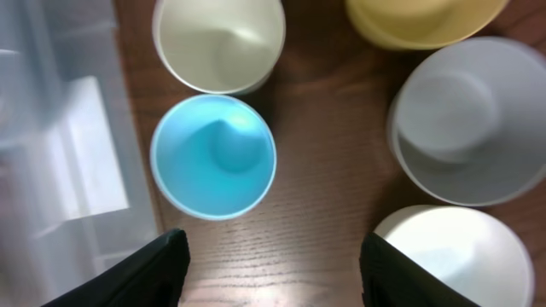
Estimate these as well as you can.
**In the image from the wrist camera, what shift lines the gripper up on the yellow cup? Answer in cm. Say it as you would aloud.**
Thirteen centimetres right; seven centimetres up.

**Is the blue bowl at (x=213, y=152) on the gripper's line, within 4.7 centimetres?**
No.

**I want to know how far the blue bowl is from the camera. Answer in cm. Say it as you would aloud.**
Twenty-five centimetres.

**Distance of the yellow cup from the lens? Answer in cm. Say it as you would aloud.**
Twenty-three centimetres.

